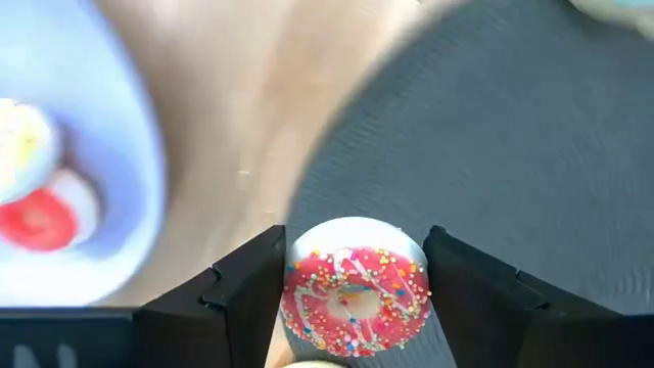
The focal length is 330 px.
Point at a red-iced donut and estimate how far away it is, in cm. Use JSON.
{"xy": [355, 297], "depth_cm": 9.4}
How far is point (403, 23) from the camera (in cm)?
14.3
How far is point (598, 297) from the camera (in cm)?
20.1
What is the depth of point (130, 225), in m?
0.171
